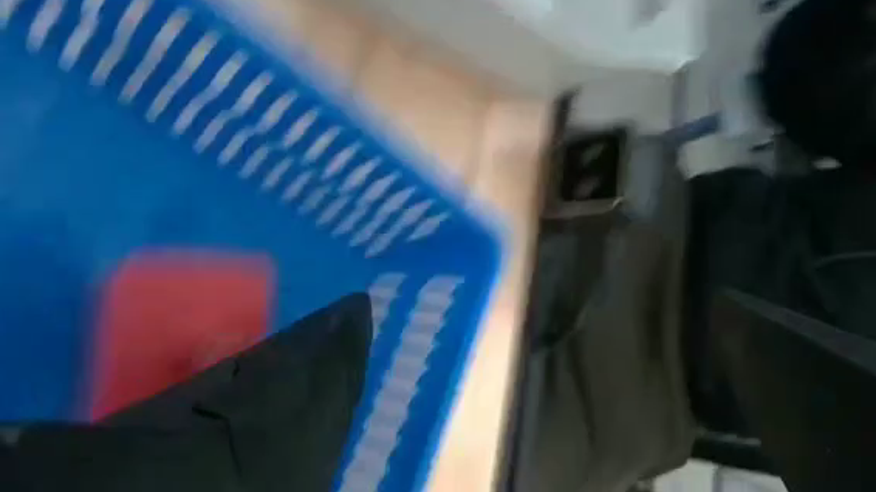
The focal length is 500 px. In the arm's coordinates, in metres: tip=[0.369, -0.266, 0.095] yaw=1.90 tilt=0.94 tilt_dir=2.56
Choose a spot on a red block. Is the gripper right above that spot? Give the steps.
Red block: at (188, 299)
Going straight down, the gripper lands at: (316, 308)
Gap right in the image: about -0.052 m
Gap up in the image: about 0.002 m
Image right, in the arm's axes = (cos(yaw), sin(yaw)) = (cos(1.90), sin(1.90)) = (-0.323, 0.946)
Image up, in the arm's axes = (-sin(yaw), cos(yaw)) = (-0.946, -0.323)
Move = gap right * image right + gap up * image up = -0.052 * (-0.323, 0.946) + 0.002 * (-0.946, -0.323) = (0.015, -0.050) m
Target = tip + move = (0.369, -0.266) + (0.015, -0.050) = (0.384, -0.316) m
Distance to move = sqrt(0.015^2 + (-0.050)^2) = 0.052 m
Lined up (within 0.02 m)? 0.052 >= 0.02, so no
